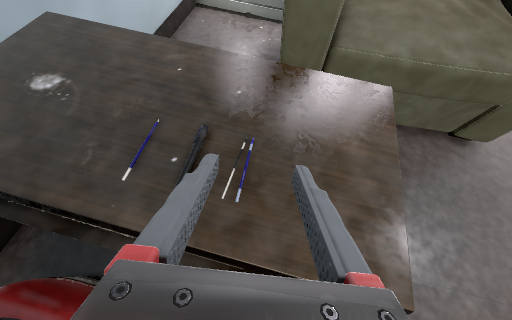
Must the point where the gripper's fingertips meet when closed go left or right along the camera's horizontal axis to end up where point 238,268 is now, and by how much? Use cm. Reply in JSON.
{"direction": "left", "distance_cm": 2.5}

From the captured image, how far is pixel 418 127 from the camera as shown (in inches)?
36.06

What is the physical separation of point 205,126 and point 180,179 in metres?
0.109

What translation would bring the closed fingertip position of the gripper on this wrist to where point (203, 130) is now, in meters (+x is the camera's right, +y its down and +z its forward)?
(-0.094, -0.060, 0.196)

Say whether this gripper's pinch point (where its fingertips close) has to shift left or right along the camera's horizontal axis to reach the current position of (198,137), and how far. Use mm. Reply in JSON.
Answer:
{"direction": "left", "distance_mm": 101}

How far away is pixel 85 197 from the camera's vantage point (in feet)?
1.011

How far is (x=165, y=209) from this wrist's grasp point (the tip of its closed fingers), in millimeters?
87

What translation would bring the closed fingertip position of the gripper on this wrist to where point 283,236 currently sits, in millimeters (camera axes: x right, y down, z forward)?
(41, 106, 131)

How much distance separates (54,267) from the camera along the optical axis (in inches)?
24.25

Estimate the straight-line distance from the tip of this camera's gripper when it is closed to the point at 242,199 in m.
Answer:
0.165

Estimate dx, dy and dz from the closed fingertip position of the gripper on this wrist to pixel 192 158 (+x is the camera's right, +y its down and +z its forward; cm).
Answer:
(-10.6, -1.0, 17.1)

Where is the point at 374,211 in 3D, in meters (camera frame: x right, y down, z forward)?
(0.191, 0.083, 0.326)

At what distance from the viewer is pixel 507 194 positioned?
0.830m

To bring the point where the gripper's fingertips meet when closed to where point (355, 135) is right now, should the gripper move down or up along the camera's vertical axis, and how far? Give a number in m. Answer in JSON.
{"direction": "up", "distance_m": 0.055}

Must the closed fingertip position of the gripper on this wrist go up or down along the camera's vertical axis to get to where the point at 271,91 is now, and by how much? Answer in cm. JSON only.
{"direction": "up", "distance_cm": 15.6}

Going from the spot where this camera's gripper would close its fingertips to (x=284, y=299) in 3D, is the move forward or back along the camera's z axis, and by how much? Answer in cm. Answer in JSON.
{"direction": "back", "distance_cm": 11.5}

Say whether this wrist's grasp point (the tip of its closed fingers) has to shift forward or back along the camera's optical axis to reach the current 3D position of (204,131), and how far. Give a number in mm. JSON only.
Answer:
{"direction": "forward", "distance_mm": 196}

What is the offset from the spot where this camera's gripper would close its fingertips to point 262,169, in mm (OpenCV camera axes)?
(11, 9, 181)
